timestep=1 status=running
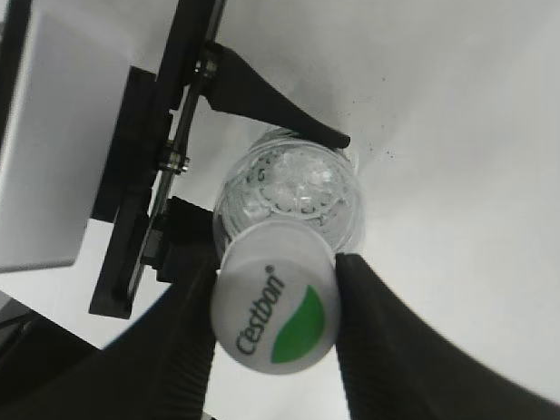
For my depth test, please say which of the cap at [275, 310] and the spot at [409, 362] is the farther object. The cap at [275, 310].
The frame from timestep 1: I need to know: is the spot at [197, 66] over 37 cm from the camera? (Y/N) N.
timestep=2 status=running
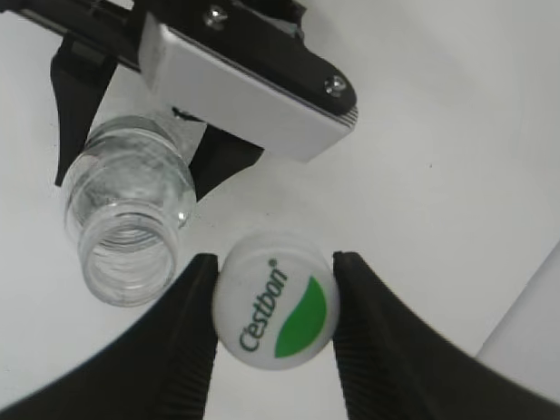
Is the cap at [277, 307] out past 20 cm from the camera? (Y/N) N.
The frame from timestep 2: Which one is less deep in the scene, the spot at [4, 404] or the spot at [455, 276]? The spot at [4, 404].
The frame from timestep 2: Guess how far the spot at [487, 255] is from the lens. 39 cm.
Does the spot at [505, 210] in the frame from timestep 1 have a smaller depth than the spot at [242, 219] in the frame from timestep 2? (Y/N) Y.
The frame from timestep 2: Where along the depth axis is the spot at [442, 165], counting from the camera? 36 cm.
